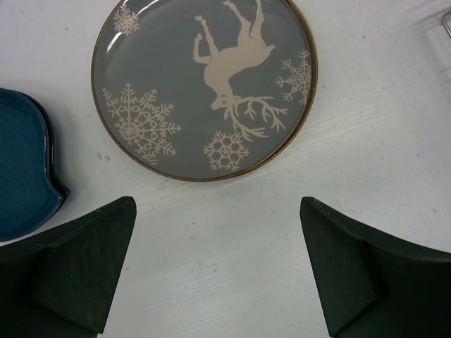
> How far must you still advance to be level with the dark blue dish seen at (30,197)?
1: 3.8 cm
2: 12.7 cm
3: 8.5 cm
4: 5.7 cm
3: 8.5 cm
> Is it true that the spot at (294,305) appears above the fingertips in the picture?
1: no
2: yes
1: no
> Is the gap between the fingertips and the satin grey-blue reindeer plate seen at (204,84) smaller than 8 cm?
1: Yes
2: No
2: No
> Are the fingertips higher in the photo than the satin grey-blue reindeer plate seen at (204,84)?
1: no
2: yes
1: no
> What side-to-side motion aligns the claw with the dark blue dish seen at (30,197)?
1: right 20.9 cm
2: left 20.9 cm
2: left 20.9 cm
